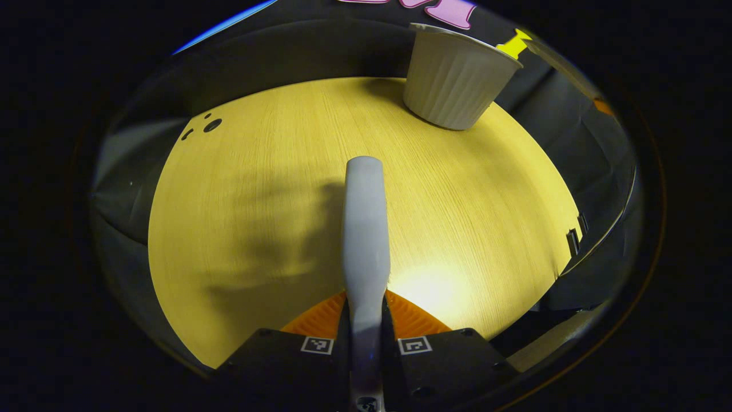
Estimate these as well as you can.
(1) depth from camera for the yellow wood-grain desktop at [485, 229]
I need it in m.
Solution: 0.234 m
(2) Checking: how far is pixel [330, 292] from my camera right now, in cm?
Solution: 18.7 cm
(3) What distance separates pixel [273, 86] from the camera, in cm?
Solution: 33.4 cm
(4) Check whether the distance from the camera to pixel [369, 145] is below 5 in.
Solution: No
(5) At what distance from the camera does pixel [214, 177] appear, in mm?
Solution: 230 mm
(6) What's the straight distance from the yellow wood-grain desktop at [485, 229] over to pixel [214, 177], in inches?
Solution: 17.8 in
